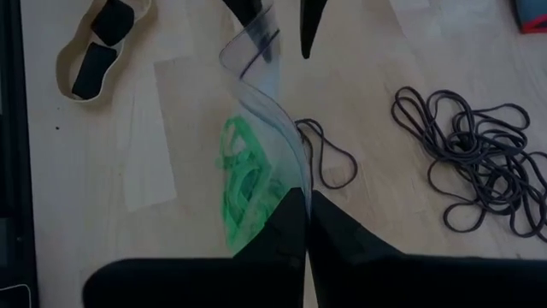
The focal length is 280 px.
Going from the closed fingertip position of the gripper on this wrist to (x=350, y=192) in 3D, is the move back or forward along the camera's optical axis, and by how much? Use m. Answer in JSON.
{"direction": "forward", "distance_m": 0.138}

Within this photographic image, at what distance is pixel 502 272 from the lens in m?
0.03

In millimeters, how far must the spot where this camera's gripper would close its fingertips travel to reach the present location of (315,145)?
153

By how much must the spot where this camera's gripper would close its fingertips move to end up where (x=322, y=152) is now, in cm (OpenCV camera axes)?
(3.2, -2.1, 14.4)

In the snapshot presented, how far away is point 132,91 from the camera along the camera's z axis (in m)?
0.26

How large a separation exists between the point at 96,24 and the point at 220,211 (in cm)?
21.2

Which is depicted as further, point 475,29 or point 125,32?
point 475,29

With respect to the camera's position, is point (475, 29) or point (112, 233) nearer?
point (112, 233)

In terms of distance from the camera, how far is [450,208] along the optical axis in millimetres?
246

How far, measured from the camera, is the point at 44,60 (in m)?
0.27

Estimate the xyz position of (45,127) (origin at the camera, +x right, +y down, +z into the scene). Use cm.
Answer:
(-20.9, -2.6, 25.0)

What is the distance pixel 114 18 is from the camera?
263mm

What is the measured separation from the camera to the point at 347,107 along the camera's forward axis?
26.8cm

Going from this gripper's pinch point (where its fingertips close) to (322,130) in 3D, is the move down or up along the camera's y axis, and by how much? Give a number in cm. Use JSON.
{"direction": "up", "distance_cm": 4.2}

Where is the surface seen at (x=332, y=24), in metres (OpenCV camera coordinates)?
(0.059, -0.138, 0.292)

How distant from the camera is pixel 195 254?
0.23 m

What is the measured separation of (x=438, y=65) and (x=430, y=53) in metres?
0.01

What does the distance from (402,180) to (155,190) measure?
8.69 inches

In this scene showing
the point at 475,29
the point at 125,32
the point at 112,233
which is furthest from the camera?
the point at 475,29

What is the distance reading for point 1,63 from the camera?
26.3 cm

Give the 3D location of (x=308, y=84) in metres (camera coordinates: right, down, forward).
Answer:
(0.032, -0.070, 0.273)

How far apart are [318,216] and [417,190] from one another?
20.7 centimetres

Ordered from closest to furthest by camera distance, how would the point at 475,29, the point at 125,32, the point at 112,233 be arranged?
1. the point at 112,233
2. the point at 125,32
3. the point at 475,29

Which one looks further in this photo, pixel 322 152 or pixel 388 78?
pixel 388 78

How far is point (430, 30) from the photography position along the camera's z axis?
0.29 metres

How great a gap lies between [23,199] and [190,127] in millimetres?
150

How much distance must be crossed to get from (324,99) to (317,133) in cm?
3.6
